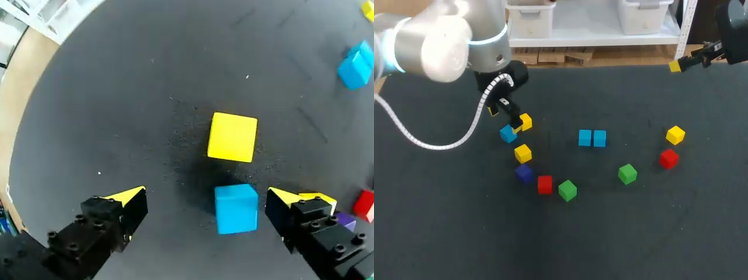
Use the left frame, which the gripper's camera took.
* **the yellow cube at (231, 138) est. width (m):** 0.031
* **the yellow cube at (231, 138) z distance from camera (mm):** 109
